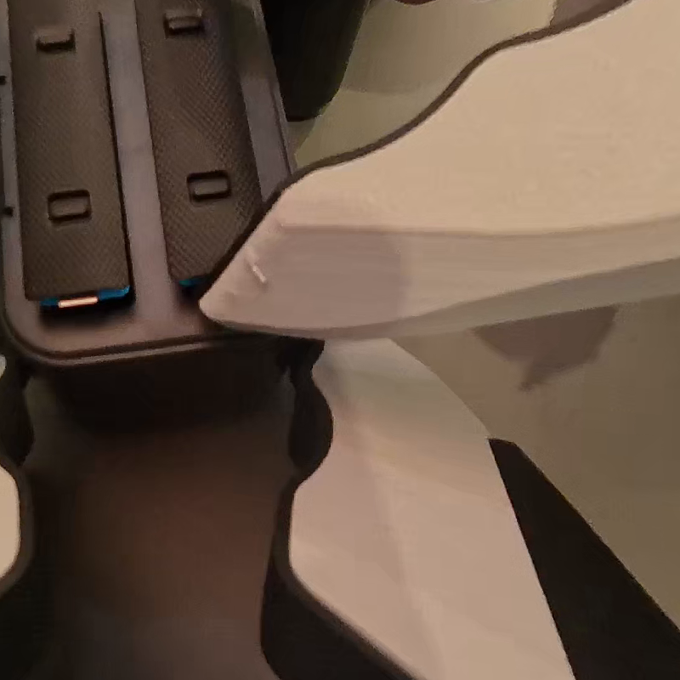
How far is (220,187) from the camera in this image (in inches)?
3.85

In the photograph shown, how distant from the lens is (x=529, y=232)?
0.226 ft

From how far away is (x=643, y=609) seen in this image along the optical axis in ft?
0.26

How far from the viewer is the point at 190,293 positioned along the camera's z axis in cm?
9.5

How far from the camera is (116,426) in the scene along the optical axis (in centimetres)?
13.1

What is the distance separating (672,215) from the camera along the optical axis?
65mm

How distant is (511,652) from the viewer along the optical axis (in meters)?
0.07

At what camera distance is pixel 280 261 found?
80mm
